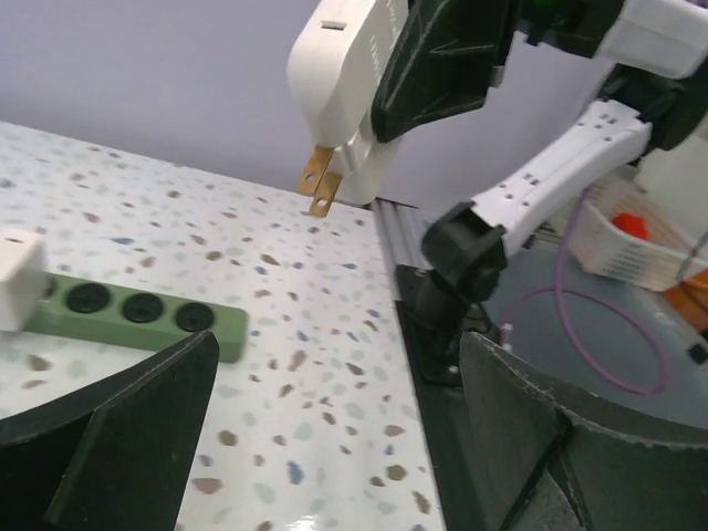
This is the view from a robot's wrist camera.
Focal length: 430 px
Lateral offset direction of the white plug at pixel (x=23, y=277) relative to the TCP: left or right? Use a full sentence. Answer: Aligning the TCP with the white plug at pixel (x=23, y=277) requires a shift to the left.
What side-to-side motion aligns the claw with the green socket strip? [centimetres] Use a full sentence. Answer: Measured left/right from the fingertips, the green socket strip sits 20.6 cm left.
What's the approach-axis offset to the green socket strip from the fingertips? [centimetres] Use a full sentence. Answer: Only counting the approach direction, the green socket strip is forward of the fingertip plane by 13.5 cm.
